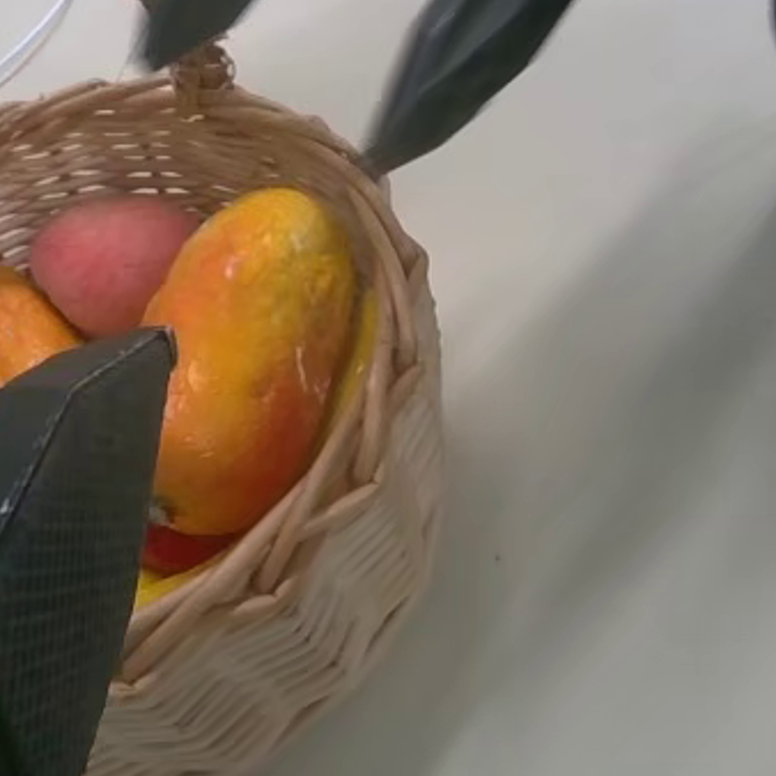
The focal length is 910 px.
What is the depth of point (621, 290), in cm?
32.9
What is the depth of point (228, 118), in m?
0.275
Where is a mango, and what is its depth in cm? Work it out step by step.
Pixel: (255, 297)
Edges: (182, 530), (292, 189)
Size in the image = √((292 − 182)² + (530 − 189)²) = 358 px
Actual size ≈ 10.0 cm
Distance from the camera = focal length × actual size ÷ size in the image = 910 × 10.0 ÷ 358 = 25.4 cm
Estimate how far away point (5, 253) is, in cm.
31.5
